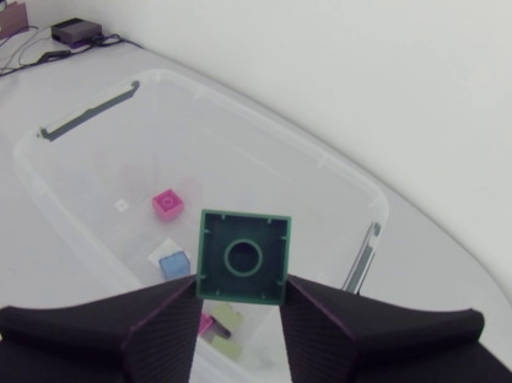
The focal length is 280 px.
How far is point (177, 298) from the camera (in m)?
0.07
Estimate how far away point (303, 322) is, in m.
0.07
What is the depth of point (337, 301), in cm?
6.3
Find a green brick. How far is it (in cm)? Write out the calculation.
Pixel: (244, 255)
Endpoints: (239, 302), (247, 214)
Size in the image = √((247 − 239)² + (302 − 214)²) = 88 px
Physical size ≈ 3.2 cm
Depth = focal length × physical size ÷ size in the image = 280 × 3.2 ÷ 88 = 10.2 cm
